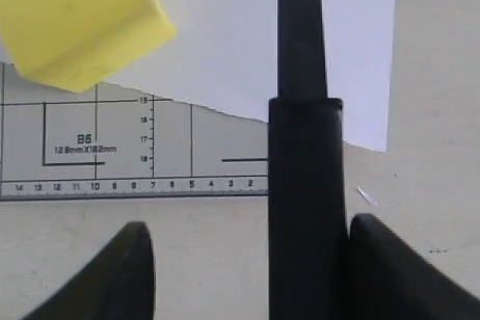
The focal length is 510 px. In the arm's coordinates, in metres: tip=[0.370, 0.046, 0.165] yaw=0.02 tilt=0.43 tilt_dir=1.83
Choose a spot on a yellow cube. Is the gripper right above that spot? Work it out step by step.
Yellow cube: pixel (75, 14)
Spot straight below the gripper: (254, 260)
Gap right in the picture ≈ -0.081 m
Gap up in the picture ≈ 0.080 m
Picture right, in the arm's axes = (cos(yaw), sin(yaw)) = (cos(0.02), sin(0.02)) = (1.000, 0.020)
Picture up, in the arm's axes = (-sin(yaw), cos(yaw)) = (-0.020, 1.000)
Move = gap right × picture right + gap up × picture up = -0.081 × (1.000, 0.020) + 0.080 × (-0.020, 1.000) = (-0.083, 0.078) m
New position = tip + move = (0.370, 0.046) + (-0.083, 0.078) = (0.287, 0.124) m
Length of the move = √((-0.083)² + 0.078²) = 0.114 m
Lined up (within 0.02 m)? 0.114 ≥ 0.02, so no
